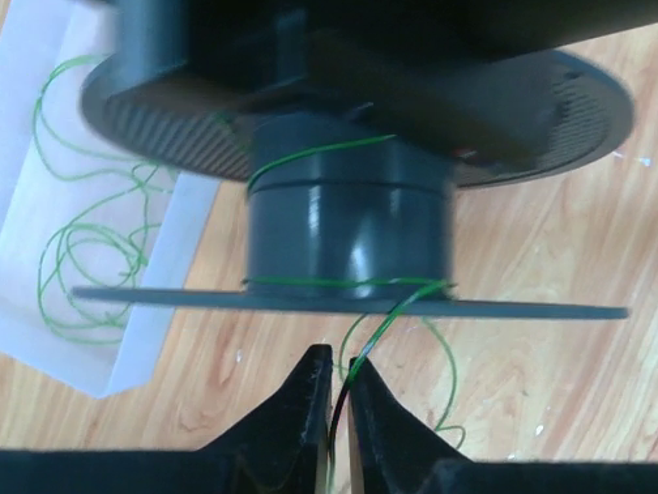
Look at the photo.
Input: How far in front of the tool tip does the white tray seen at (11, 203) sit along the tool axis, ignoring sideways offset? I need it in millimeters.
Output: 263 millimeters
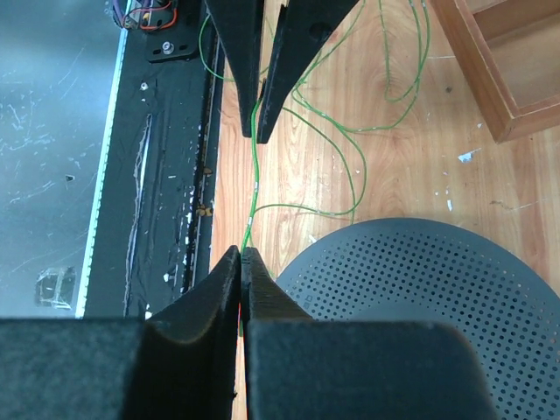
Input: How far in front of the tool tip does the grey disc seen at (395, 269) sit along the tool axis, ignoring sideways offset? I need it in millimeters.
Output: 46 millimeters
